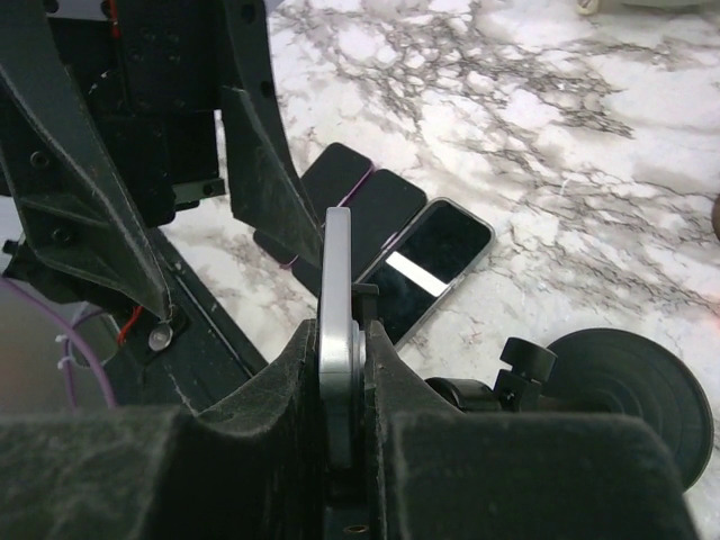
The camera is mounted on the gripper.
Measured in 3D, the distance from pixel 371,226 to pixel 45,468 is 0.41 meters.
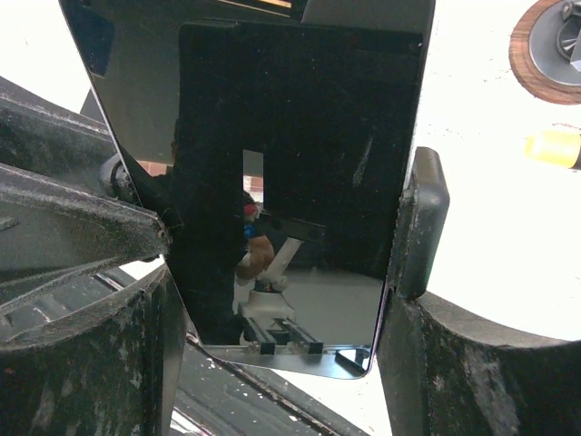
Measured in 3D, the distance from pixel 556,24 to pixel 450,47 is 0.08 meters.
